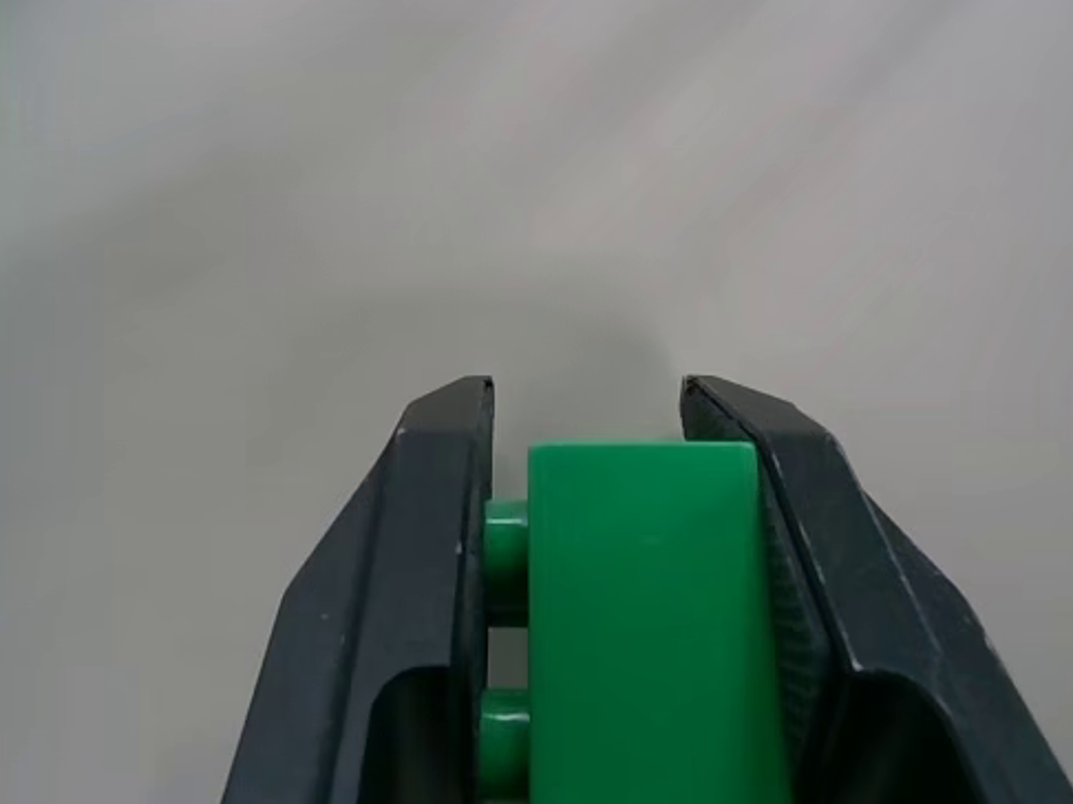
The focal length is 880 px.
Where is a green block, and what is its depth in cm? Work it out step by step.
Position in the image: (659, 646)
Edge pixels: (529, 662), (776, 655)
Apparent size = √((776 − 529)² + (662 − 655)²) = 247 px
True size ≈ 2.0 cm
Depth = focal length × true size ÷ apparent size = 880 × 2.0 ÷ 247 = 7.1 cm
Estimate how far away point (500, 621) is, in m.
0.08
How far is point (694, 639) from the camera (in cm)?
7.1
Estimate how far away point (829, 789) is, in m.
0.07
